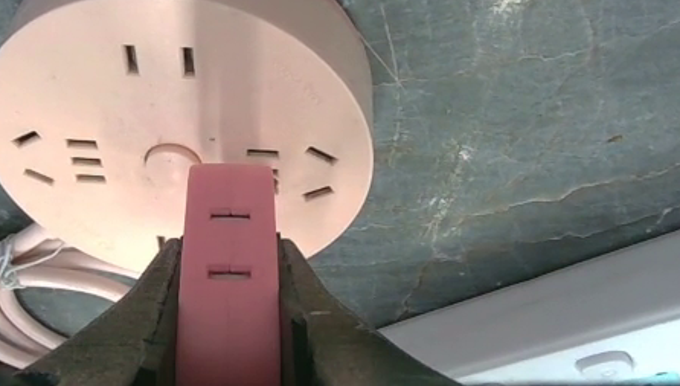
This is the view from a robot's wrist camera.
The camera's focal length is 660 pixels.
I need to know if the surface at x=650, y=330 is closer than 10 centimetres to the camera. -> no
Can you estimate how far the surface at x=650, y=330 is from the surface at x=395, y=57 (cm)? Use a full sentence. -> The actual distance between the surface at x=395, y=57 and the surface at x=650, y=330 is close to 11.8 centimetres.
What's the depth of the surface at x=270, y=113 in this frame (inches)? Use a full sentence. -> From the viewpoint of this photo, the surface at x=270, y=113 is 5.9 inches away.
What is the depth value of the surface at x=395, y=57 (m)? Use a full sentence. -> In this image, the depth of the surface at x=395, y=57 is roughly 0.176 metres.
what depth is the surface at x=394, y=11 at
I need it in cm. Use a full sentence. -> In this image, the depth of the surface at x=394, y=11 is roughly 16.6 centimetres.
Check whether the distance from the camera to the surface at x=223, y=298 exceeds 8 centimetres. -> yes
